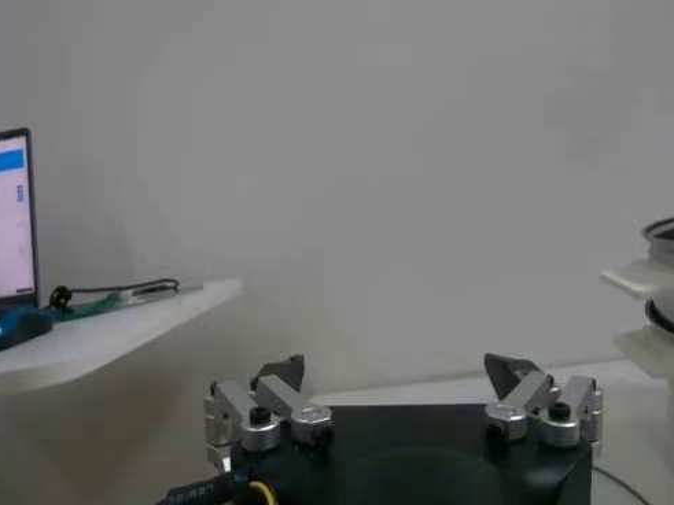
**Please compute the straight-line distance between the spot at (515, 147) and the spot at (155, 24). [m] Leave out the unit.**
0.575

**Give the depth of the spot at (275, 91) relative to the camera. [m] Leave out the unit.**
0.687

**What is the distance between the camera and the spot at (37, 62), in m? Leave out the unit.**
0.758

